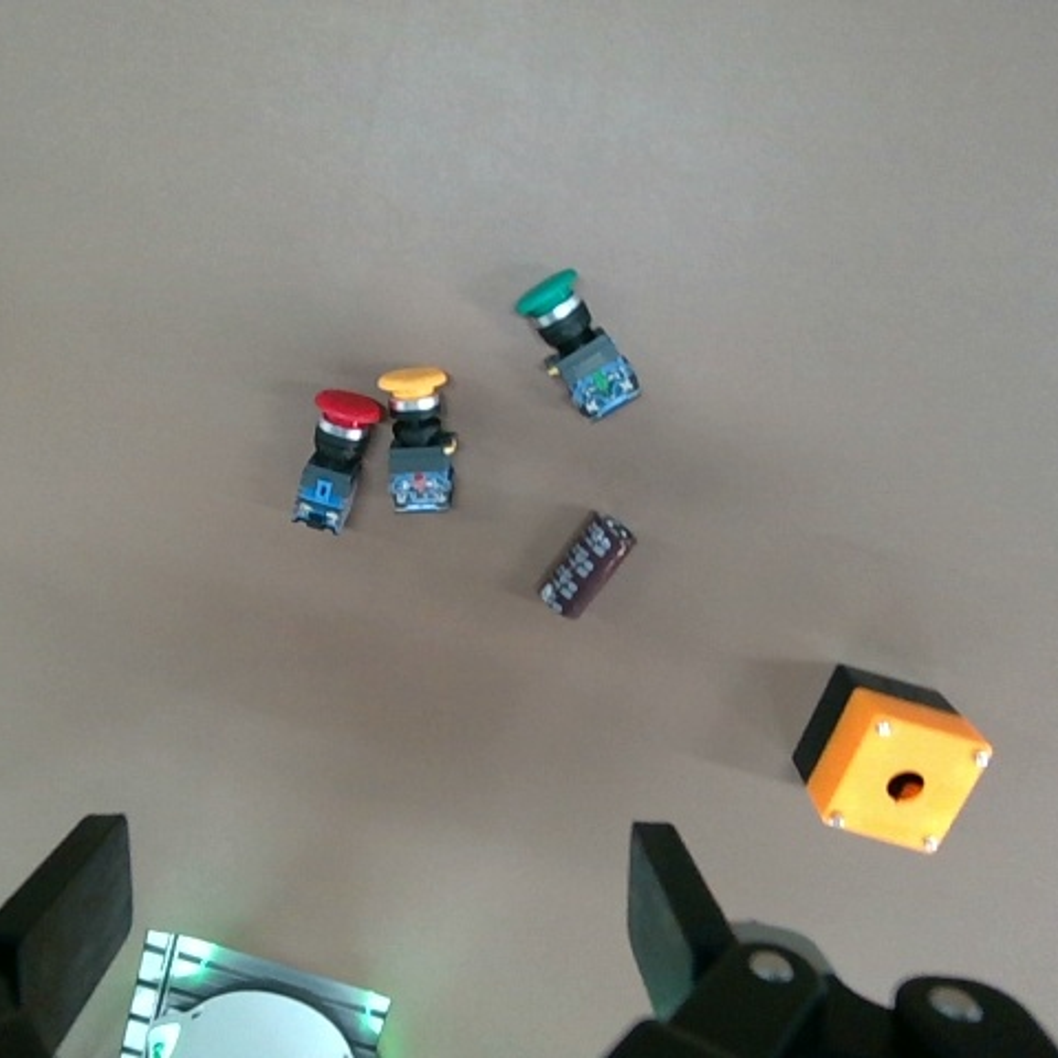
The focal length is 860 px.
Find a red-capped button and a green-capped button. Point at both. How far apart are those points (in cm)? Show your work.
Red-capped button: at (347, 408), depth ~ 47.7 cm
Green-capped button: at (554, 287), depth ~ 45.0 cm
Difference in the image plane ~ 12.7 cm
Depth difference = 47.7 - 45.0 = 2.7 cm
Straight-line distance = sqrt(difference in the image plane**2 + depth difference**2) = sqrt(12.7**2 + 2.7**2) = 13.0 cm
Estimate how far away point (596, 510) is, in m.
0.517
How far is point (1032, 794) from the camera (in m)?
0.556
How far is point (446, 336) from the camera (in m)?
0.490
